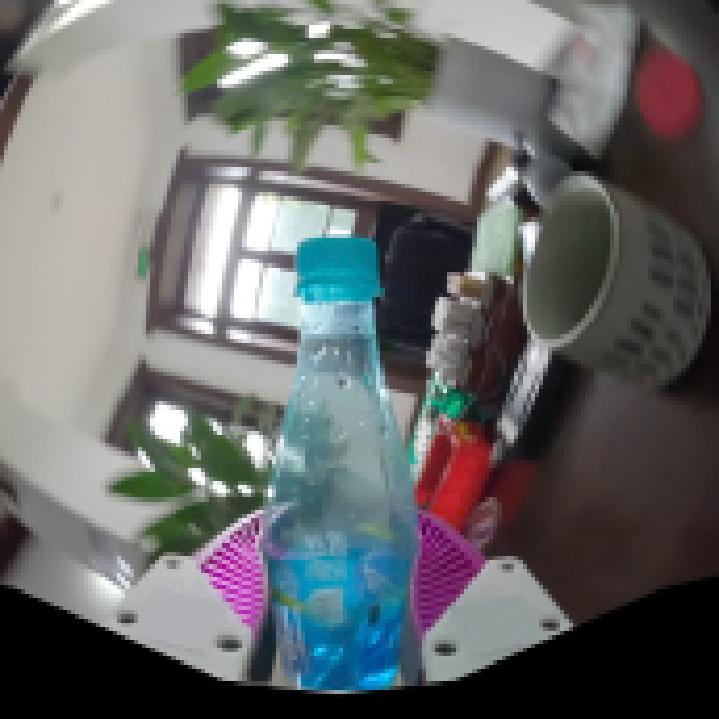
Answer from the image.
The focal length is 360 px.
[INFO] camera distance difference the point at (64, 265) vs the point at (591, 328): 2.03 metres
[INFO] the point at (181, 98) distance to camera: 2.73 metres
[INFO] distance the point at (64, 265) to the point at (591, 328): 3.30 metres
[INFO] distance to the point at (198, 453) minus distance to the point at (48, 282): -1.46 metres
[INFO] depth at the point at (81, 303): 2.53 metres
